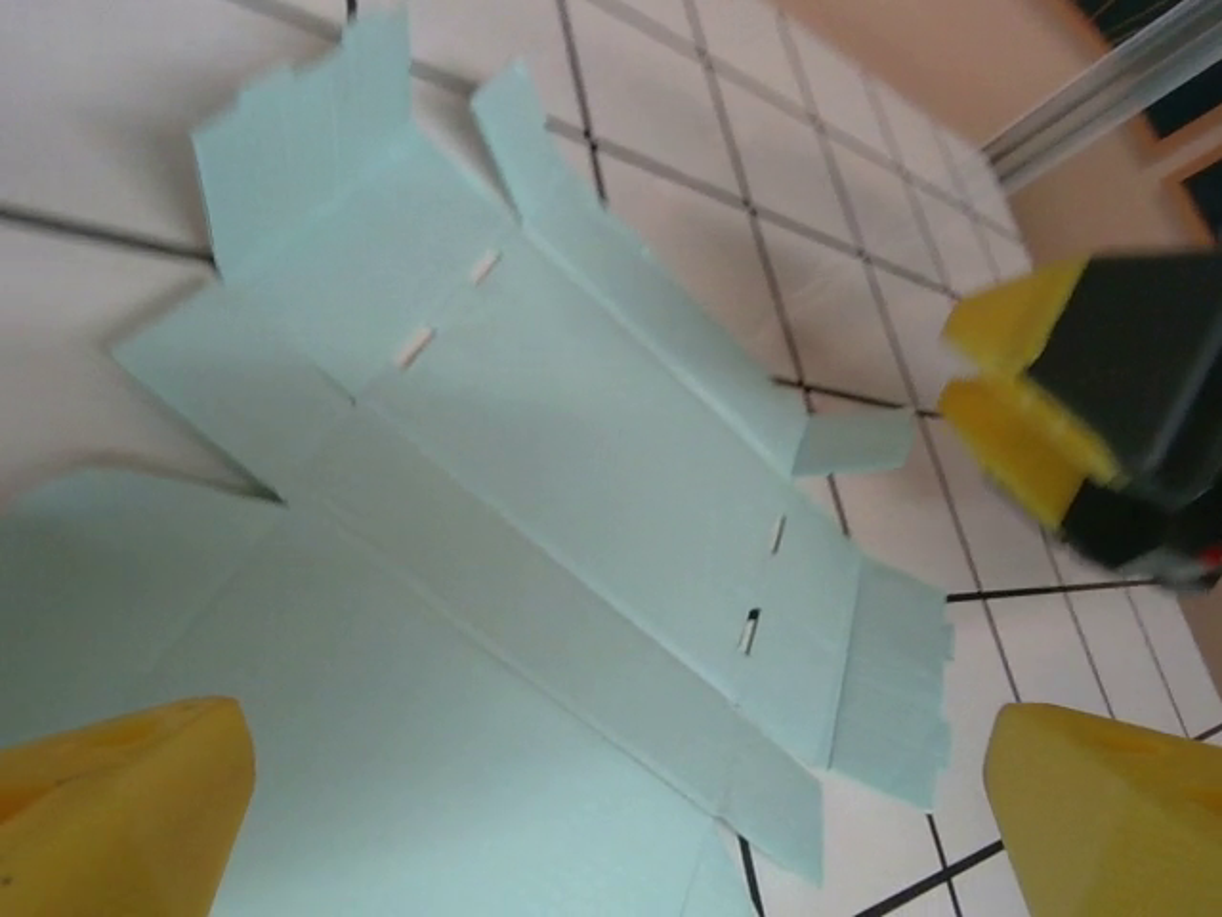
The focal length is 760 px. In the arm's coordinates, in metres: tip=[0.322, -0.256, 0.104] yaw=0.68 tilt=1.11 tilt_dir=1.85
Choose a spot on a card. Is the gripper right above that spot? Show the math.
Card: at (611, 820)
Where the gripper would land: (330, 796)
Error right in the image ~ 0.076 m
Error up in the image ~ -0.002 m
Image right, in the arm's axes = (cos(yaw), sin(yaw)) = (cos(0.68), sin(0.68)) = (0.778, 0.629)
Image up, in the arm's axes = (-sin(yaw), cos(yaw)) = (-0.629, 0.778)
Move = error right * image right + error up * image up = 0.076 * (0.778, 0.629) + (-0.002) * (-0.629, 0.778) = (0.060, 0.046) m
Goal = tip + move = (0.322, -0.256) + (0.060, 0.046) = (0.382, -0.210) m
Length of the move = sqrt(0.060**2 + 0.046**2) = 0.076 m
Lined up (within 0.02 m)? 0.076 >= 0.02, so no
